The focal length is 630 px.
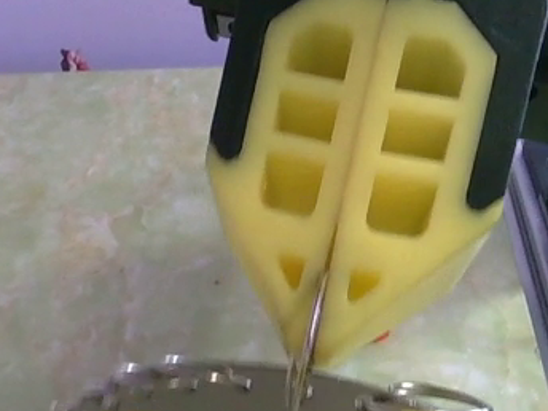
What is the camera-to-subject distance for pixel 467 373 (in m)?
0.353

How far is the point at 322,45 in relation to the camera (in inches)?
4.45

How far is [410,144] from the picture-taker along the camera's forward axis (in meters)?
0.110

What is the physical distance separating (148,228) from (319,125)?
1.256 ft

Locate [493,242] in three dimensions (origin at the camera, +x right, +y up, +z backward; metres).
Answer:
(0.150, -0.026, -0.439)

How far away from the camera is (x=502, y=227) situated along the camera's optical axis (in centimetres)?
45.3

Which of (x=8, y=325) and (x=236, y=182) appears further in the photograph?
(x=8, y=325)

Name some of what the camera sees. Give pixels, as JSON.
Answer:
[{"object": "keyring", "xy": [188, 397]}]

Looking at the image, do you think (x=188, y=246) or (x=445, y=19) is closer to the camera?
(x=445, y=19)

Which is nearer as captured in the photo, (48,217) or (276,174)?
(276,174)

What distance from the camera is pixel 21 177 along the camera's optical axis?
55.1cm

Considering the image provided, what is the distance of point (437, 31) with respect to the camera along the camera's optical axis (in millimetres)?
107

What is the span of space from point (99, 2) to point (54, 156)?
0.821 ft

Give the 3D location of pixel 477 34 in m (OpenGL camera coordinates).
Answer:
(0.033, 0.028, -0.106)

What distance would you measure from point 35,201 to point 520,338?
384 millimetres

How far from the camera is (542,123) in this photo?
15.9cm

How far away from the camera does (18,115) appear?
0.650m
